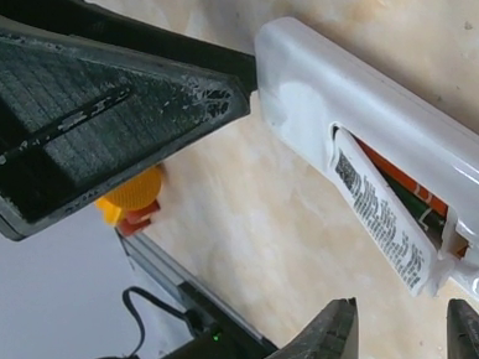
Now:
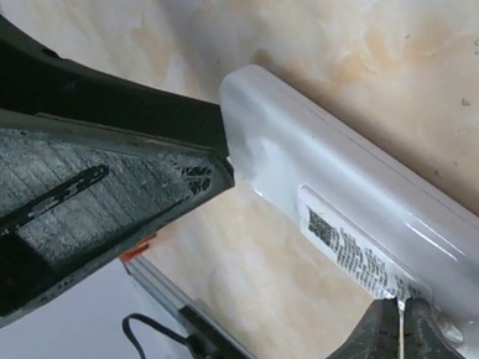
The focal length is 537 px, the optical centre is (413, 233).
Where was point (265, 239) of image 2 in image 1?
[271, 194]
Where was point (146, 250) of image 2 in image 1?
[148, 226]
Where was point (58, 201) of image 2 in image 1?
[86, 116]
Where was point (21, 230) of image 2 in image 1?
[49, 146]
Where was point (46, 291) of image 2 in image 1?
[71, 202]
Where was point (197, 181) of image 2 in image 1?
[216, 104]
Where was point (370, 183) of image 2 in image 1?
[379, 105]
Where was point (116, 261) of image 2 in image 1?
[116, 242]
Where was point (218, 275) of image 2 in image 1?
[221, 242]
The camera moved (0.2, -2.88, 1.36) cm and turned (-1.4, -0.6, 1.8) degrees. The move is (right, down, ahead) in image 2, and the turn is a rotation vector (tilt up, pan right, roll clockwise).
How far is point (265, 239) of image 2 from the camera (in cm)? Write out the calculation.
Same point in image 1: (271, 194)
Lens distortion: small
With the camera's turn undone = (271, 194) rotated by (1.4, 0.6, -1.8) degrees = (275, 185)
Disparity in y = 185 - 239 = -54 px
Pixels from centre = 185 - 233 = -48 px
Depth = (focal length × move down - pixels from centre × move ahead) / disparity = (537 × (-2.88) - (-48) × 1.36) / (-54) = (-1546.56 - (-65.28)) / (-54) = -1481.28 / (-54) = 27.4 cm
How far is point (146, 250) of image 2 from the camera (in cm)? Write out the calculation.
Same point in image 1: (148, 226)
Lens distortion: small
With the camera's turn undone = (148, 226) rotated by (1.4, 0.6, -1.8) degrees = (155, 221)
Disparity in y = 221 - 250 = -29 px
Pixels from centre = 221 - 233 = -12 px
Depth = (focal length × move down - pixels from centre × move ahead) / disparity = (537 × (-2.88) - (-12) × 1.36) / (-29) = (-1546.56 - (-16.32)) / (-29) = -1530.24 / (-29) = 52.8 cm
